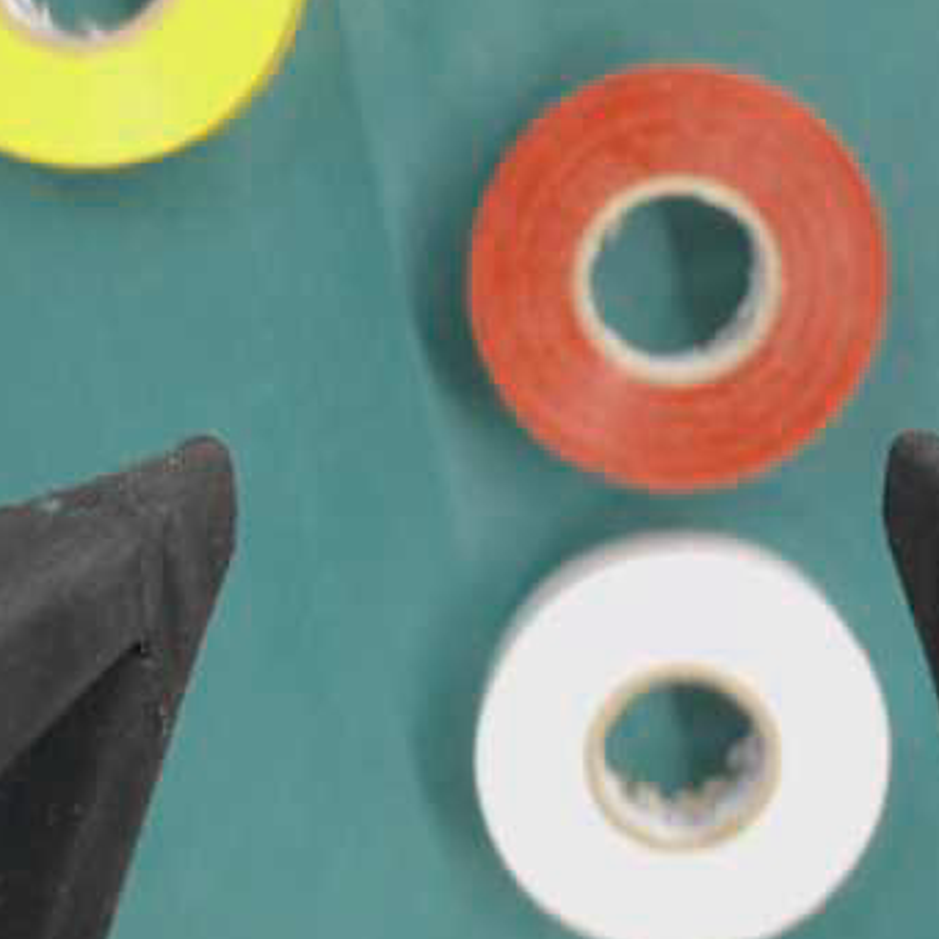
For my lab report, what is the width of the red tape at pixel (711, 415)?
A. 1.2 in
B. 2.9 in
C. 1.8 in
B.
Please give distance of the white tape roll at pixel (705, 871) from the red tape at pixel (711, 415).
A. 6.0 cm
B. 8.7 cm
B.
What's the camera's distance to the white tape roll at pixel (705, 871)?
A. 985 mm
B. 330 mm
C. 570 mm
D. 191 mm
B.
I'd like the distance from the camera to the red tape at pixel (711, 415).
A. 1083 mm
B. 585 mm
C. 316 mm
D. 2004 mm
C.
